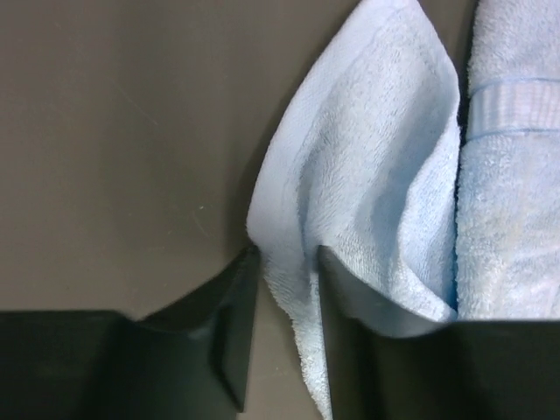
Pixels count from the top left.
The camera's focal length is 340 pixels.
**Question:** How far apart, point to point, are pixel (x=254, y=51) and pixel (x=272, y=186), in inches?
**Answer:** roughly 2.1 in

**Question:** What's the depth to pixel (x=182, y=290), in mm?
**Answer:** roughly 145 mm

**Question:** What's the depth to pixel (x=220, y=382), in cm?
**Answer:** roughly 6.6 cm

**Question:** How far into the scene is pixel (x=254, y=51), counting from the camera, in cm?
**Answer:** roughly 13.0 cm

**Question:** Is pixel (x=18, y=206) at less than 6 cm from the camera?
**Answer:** no

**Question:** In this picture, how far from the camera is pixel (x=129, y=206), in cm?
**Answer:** roughly 13.0 cm

